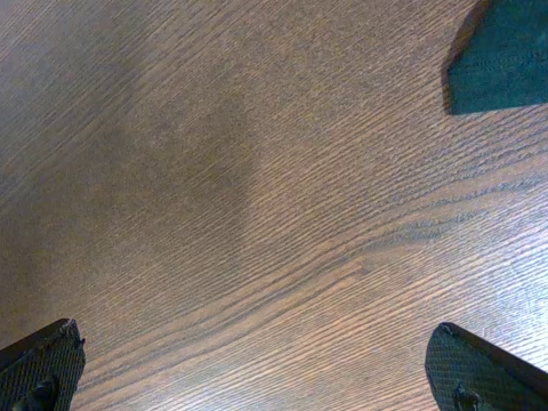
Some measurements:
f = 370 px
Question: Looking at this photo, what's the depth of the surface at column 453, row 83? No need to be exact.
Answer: 8 inches

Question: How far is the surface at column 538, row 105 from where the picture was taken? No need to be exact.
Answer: 8 inches

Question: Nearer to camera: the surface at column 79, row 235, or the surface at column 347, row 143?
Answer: the surface at column 347, row 143

